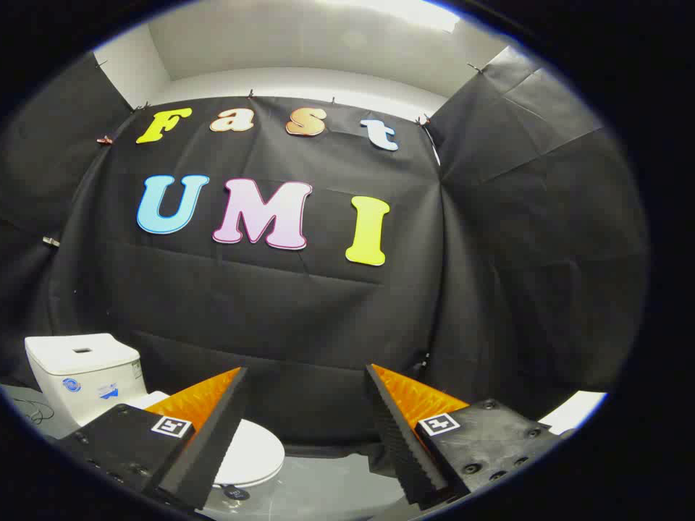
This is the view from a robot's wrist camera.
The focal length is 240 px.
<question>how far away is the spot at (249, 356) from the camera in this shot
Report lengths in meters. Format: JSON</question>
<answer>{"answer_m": 0.683}</answer>
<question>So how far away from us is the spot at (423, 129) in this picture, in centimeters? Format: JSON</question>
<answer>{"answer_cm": 113.4}</answer>
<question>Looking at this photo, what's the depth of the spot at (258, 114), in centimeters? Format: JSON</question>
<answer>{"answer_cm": 92.5}</answer>
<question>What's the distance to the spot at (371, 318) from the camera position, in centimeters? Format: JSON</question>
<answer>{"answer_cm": 80.0}</answer>
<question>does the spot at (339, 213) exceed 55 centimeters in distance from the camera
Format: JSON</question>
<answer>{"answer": true}</answer>
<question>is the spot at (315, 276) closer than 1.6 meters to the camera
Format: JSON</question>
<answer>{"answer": true}</answer>
